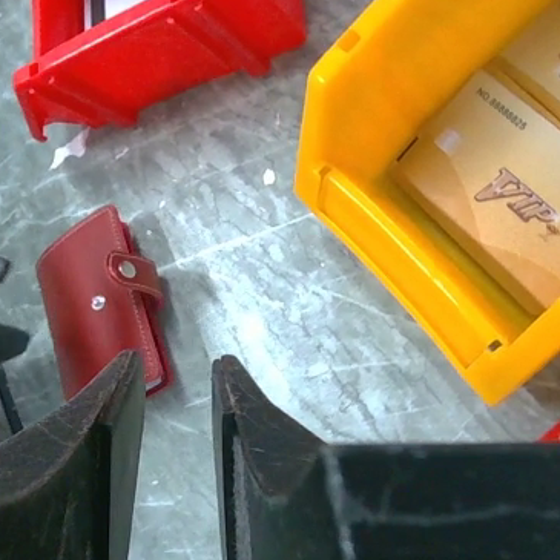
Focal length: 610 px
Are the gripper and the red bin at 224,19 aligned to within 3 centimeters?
Yes

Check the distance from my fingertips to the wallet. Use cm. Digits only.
18.7

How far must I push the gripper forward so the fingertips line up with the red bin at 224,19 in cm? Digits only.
18.2

